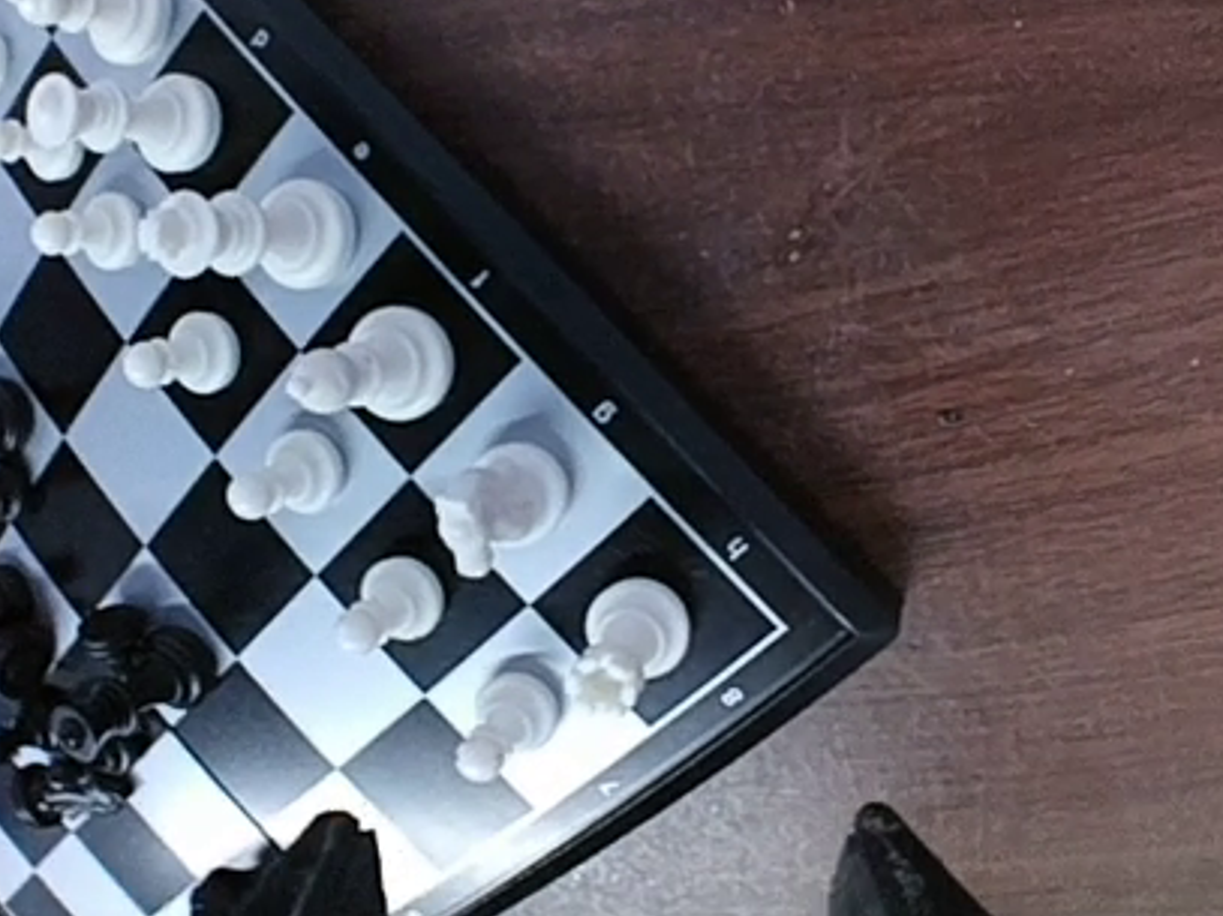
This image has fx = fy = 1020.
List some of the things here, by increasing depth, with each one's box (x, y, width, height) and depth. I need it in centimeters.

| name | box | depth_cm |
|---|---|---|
| white chess piece | [433, 441, 138, 139] | 16.1 |
| white chess piece | [568, 577, 123, 138] | 16.3 |
| white chess piece | [285, 306, 169, 117] | 16.9 |
| white chess piece | [141, 177, 217, 111] | 17.1 |
| white chess piece | [457, 670, 105, 114] | 17.3 |
| white chess piece | [337, 556, 108, 99] | 17.7 |
| white chess piece | [27, 72, 195, 102] | 17.9 |
| white chess piece | [225, 426, 124, 94] | 17.9 |
| white chess piece | [120, 312, 120, 81] | 18.5 |
| white chess piece | [30, 192, 111, 78] | 19.3 |

